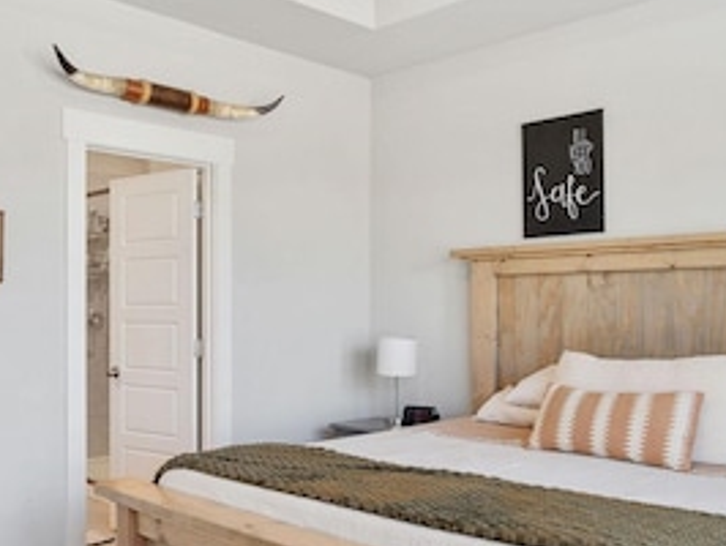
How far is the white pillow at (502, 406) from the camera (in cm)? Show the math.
Edges: (477, 409), (536, 419)
Physical size ≈ 25.9 cm
Size in the image = √((536 − 477)² + (419 − 409)²) = 60 px
Focal length ≈ 850 px
Distance = focal length × physical size ÷ size in the image = 850 × 25.9 ÷ 60 = 366.9 cm
